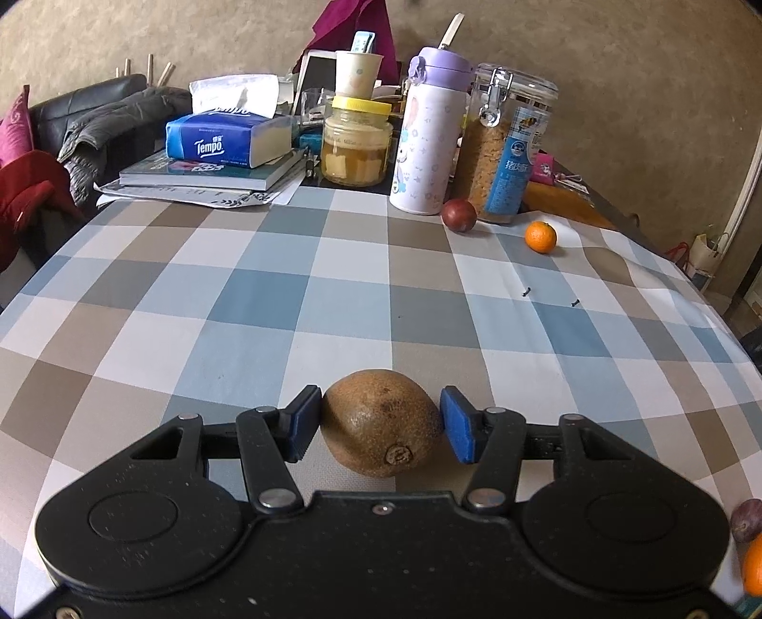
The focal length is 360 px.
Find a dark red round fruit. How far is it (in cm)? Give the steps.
Pixel: (459, 216)
Opposite edges: (446, 202), (472, 228)
Span in the image = √((472 - 446)² + (228 - 202)²) = 37 px
True span ≈ 4.0 cm
Distance = focal length · true span / span in the image = 360 · 4.0 / 37 = 38.9 cm
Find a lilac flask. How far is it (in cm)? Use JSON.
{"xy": [431, 128], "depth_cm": 33.2}
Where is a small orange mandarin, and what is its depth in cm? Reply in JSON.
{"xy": [541, 236], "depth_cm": 36.0}
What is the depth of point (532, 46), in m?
1.082
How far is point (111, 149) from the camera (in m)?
0.451
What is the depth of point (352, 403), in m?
0.135
